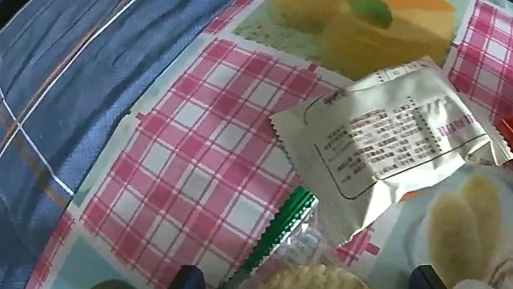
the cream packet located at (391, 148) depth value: 12 cm
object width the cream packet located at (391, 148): 5 cm
